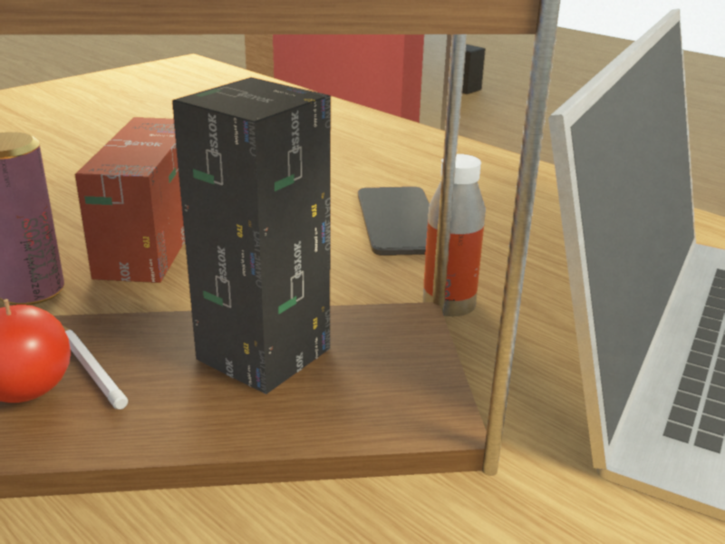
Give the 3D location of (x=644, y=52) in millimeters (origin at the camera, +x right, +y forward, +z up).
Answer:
(202, 572, 157)

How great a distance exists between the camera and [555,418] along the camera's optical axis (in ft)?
1.794

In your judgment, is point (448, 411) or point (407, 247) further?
point (407, 247)

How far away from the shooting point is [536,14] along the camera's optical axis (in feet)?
1.207

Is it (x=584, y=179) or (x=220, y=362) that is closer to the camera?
(x=584, y=179)

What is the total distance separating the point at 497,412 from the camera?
0.472 metres

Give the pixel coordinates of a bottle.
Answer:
(459, 240)

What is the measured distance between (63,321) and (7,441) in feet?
0.451

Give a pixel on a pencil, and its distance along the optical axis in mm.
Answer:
(96, 372), 537 mm

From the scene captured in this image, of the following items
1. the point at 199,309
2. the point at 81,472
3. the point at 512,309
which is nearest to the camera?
the point at 512,309

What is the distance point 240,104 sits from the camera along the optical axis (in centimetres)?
47.0

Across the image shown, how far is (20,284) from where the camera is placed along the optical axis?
647mm

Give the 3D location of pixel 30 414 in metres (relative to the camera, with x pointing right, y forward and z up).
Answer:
(-0.212, 0.510, -0.091)

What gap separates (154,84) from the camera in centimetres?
124.8

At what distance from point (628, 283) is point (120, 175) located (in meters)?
0.402

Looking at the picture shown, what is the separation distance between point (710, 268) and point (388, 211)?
12.21 inches

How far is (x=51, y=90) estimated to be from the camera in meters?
1.210

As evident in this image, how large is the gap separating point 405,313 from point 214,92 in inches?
9.23

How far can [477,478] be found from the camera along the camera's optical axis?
0.494 meters

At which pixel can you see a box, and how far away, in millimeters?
(256, 226), 475 millimeters
